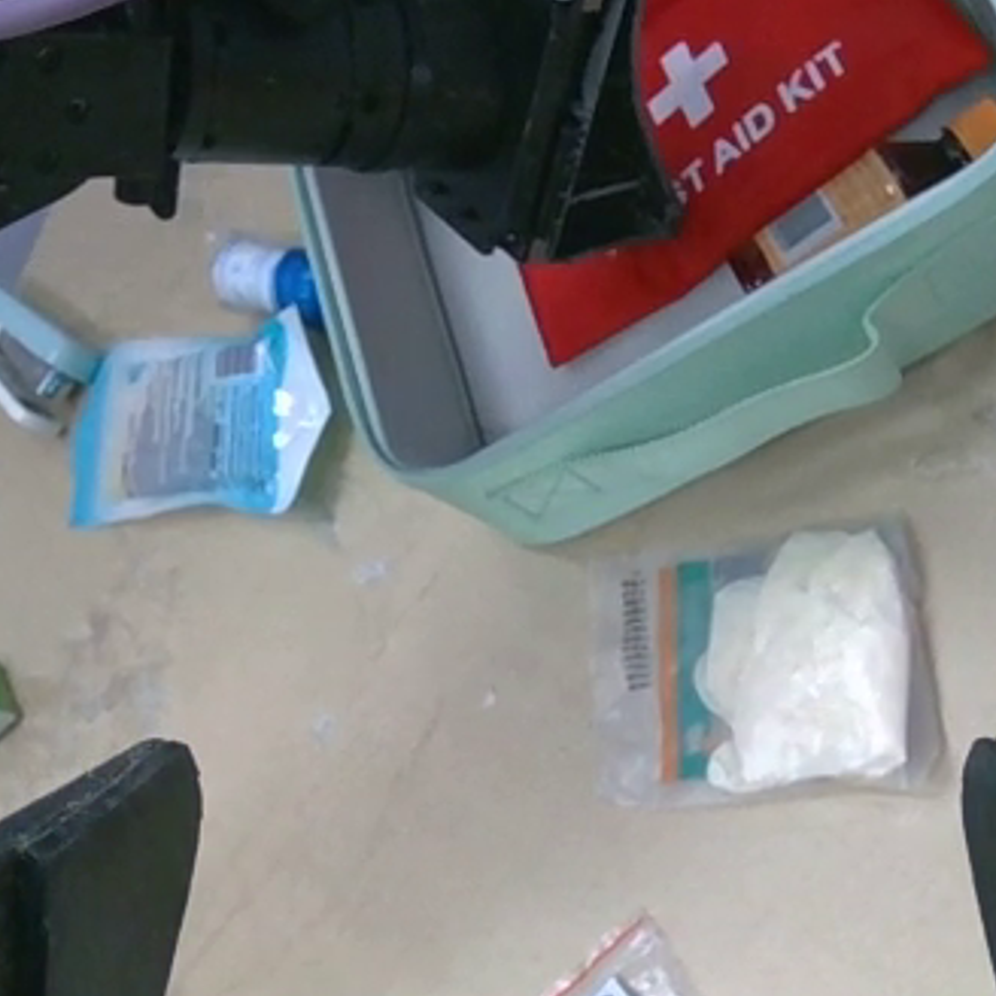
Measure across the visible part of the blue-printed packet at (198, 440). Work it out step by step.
Real size ≈ 8.2 cm
Endpoints: (192, 338), (203, 505)
Size in pixels = √((203 - 192)² + (505 - 338)²) = 167 px
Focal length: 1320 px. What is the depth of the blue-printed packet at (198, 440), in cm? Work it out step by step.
Depth = focal length · real size / size in pixels = 1320 · 8.2 / 167 = 64.8 cm
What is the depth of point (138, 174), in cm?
33.8
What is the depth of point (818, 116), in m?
0.467
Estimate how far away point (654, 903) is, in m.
0.468
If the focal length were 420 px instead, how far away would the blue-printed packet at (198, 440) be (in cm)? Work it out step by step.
Depth = focal length · real size / size in pixels = 420 · 8.2 / 167 = 20.6 cm
